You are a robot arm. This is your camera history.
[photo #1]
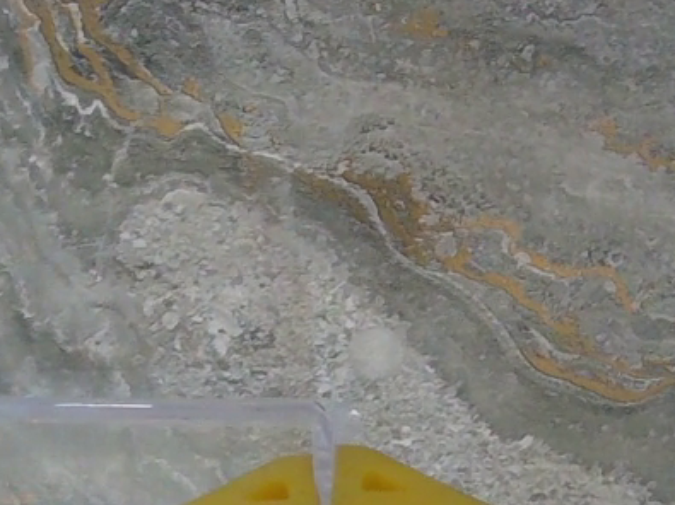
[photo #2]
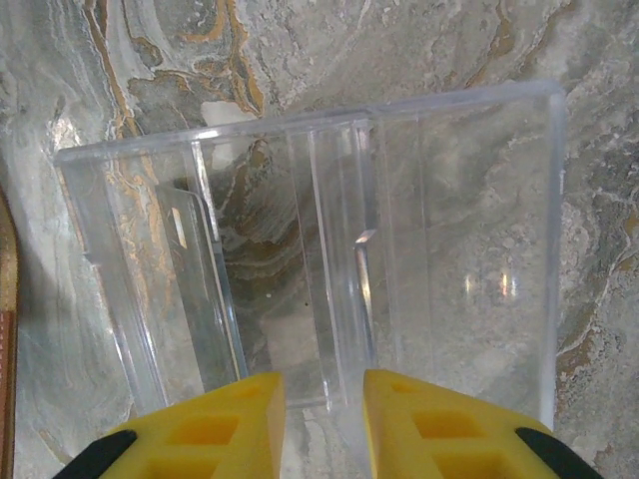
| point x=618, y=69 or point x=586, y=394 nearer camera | point x=618, y=69 |
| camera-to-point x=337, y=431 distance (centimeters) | 15.8 |
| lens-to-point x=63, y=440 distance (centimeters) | 15.8 |
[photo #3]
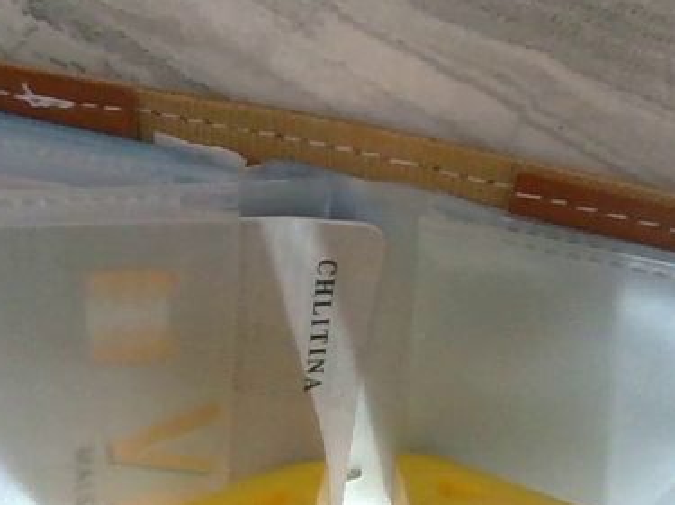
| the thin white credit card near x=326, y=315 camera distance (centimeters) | 8.2 |
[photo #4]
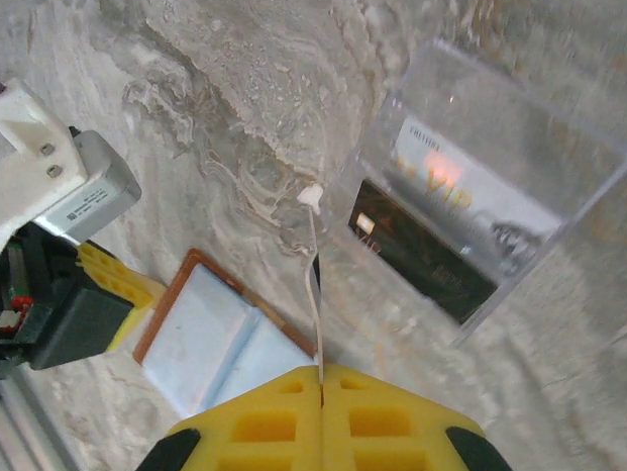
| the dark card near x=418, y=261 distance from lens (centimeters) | 20.7 |
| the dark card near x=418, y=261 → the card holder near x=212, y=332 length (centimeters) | 15.6 |
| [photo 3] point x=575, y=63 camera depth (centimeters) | 7.2 |
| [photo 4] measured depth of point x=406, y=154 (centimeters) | 20.5 |
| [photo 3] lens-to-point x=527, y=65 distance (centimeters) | 7.3 |
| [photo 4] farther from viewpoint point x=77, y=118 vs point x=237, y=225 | point x=77, y=118 |
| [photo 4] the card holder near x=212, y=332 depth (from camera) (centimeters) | 28.0 |
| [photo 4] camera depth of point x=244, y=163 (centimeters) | 30.0 |
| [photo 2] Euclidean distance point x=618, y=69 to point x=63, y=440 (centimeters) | 24.4 |
